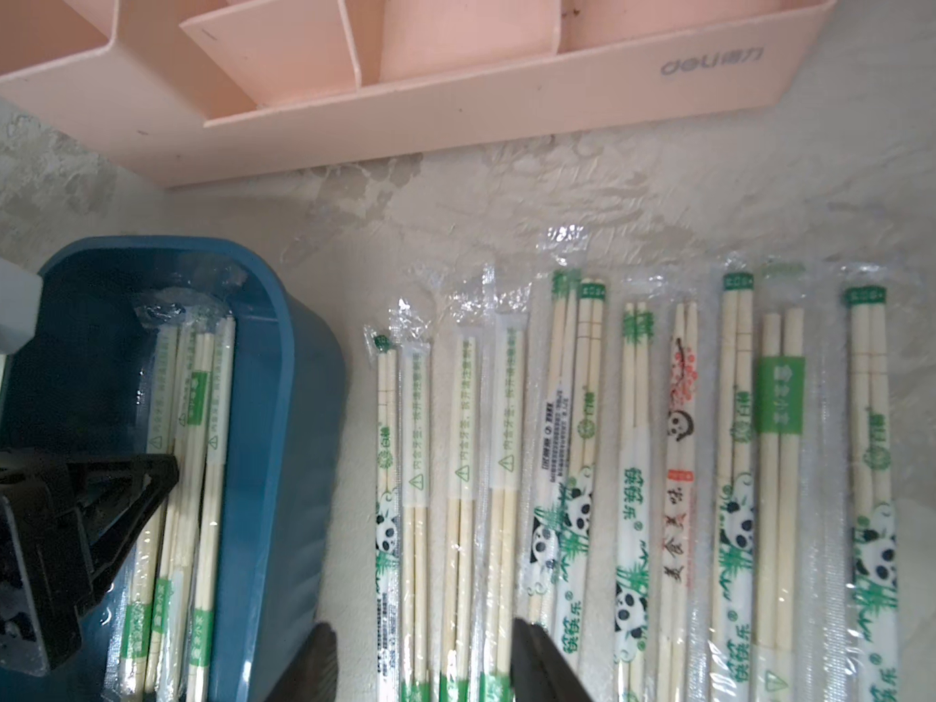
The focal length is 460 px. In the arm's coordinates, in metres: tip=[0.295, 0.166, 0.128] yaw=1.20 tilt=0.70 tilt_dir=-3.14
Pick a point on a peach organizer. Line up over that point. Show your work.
Peach organizer: at (201, 91)
Going straight down, the gripper lands at: (501, 575)
Error right in the image: about -0.126 m
Error up in the image: about 0.202 m
Image right, in the arm's axes = (cos(yaw), sin(yaw)) = (cos(1.20), sin(1.20)) = (0.362, 0.932)
Image up, in the arm's axes = (-sin(yaw), cos(yaw)) = (-0.932, 0.362)
Move = error right * image right + error up * image up = -0.126 * (0.362, 0.932) + 0.202 * (-0.932, 0.362) = (-0.234, -0.044) m
Goal = tip + move = (0.295, 0.166) + (-0.234, -0.044) = (0.061, 0.122) m
Distance to move = sqrt((-0.234)^2 + (-0.044)^2) = 0.238 m
Lined up to begin with (within 0.02 m)? 0.238 >= 0.02, so no
